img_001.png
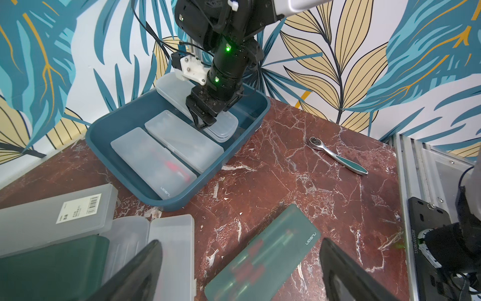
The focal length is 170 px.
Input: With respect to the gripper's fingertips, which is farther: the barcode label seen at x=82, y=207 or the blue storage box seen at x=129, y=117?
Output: blue storage box
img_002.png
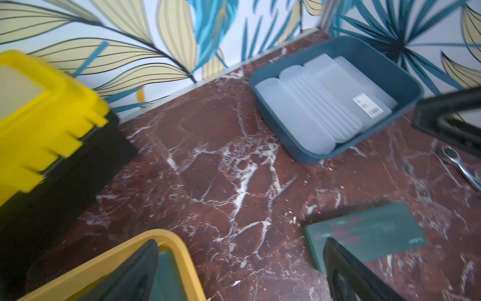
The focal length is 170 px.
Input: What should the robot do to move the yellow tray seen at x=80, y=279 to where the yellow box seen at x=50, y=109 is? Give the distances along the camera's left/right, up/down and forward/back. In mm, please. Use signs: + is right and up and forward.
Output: [-16, +218, -23]
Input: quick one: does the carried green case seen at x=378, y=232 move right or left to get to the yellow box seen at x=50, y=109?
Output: left
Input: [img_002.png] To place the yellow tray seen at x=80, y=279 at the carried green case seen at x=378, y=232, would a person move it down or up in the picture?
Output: up
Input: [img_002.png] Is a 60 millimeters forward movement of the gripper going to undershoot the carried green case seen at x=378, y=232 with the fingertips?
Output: yes
